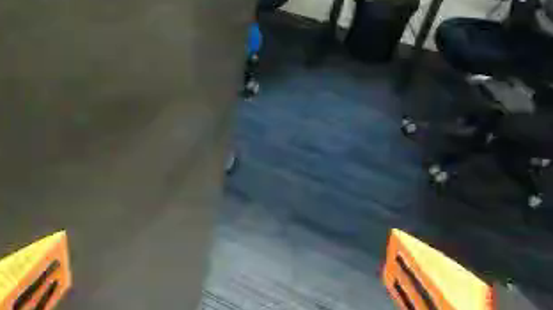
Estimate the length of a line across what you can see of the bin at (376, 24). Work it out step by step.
Real span ~ 32.8 cm
Opposite edges: (351, 19), (403, 31)
Span in pixels = sqrt((403 - 351)**2 + (31 - 19)**2) = 53 px
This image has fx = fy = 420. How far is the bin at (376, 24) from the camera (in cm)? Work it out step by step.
Depth = focal length * real span / span in pixels = 420 * 32.8 / 53 = 259.9 cm
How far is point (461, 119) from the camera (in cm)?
216.9
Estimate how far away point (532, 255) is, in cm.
143.1
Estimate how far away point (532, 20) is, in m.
1.719
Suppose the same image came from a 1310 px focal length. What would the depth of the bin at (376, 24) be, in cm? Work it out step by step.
Depth = focal length * real span / span in pixels = 1310 * 32.8 / 53 = 810.7 cm
